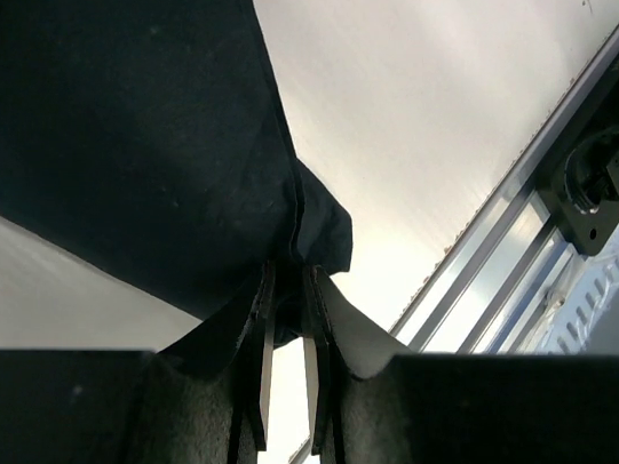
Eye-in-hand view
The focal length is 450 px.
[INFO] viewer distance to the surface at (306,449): 20 centimetres.
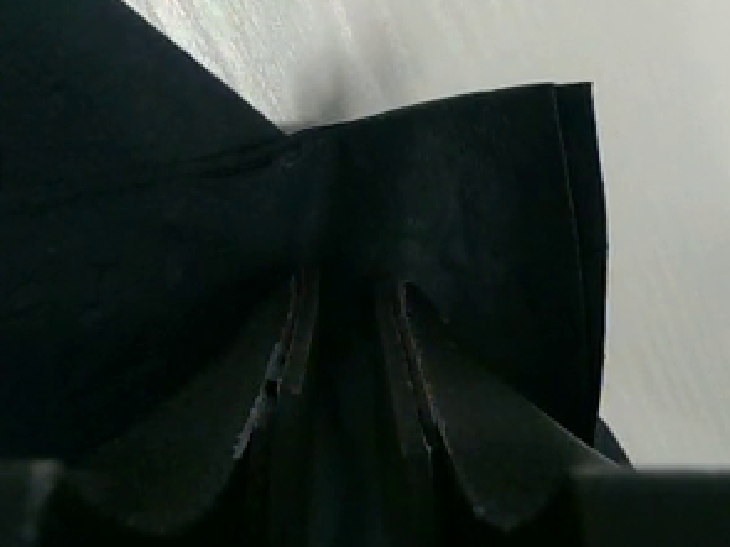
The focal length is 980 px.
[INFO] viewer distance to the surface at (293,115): 15 centimetres.
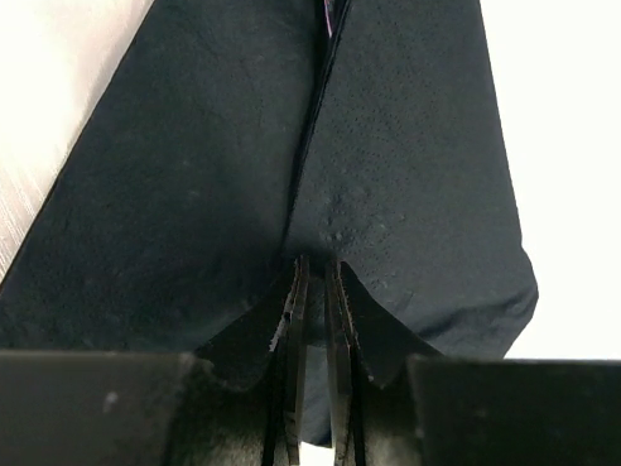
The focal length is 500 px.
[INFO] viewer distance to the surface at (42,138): 12 centimetres.
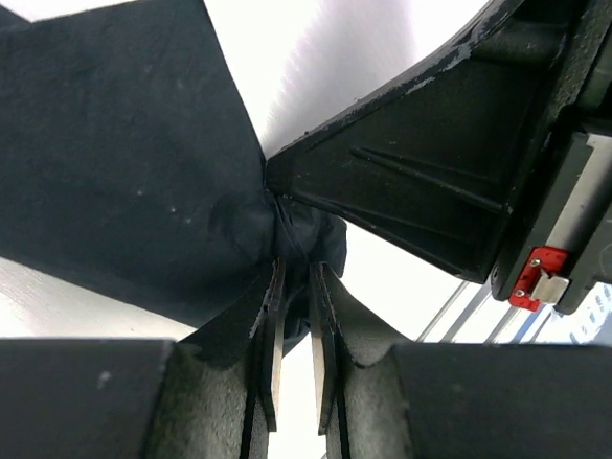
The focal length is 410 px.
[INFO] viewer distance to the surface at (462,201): 12 centimetres.
